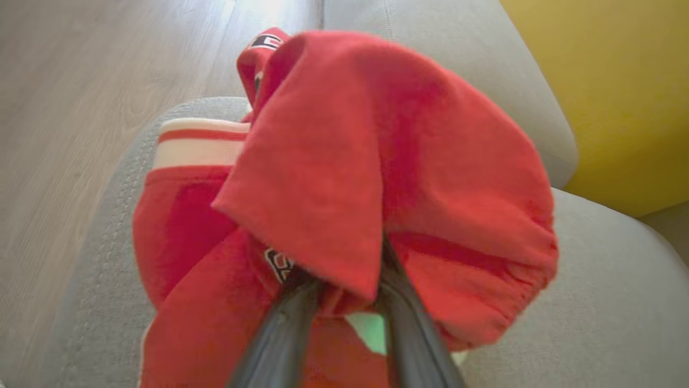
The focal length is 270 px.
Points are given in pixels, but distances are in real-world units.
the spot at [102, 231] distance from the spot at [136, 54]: 0.692 metres
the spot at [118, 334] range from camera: 0.158 metres
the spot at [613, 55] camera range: 0.627 metres
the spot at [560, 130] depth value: 0.612 metres
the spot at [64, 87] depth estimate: 0.539 metres
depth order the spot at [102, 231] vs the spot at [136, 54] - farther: the spot at [136, 54]
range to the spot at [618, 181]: 0.584 metres
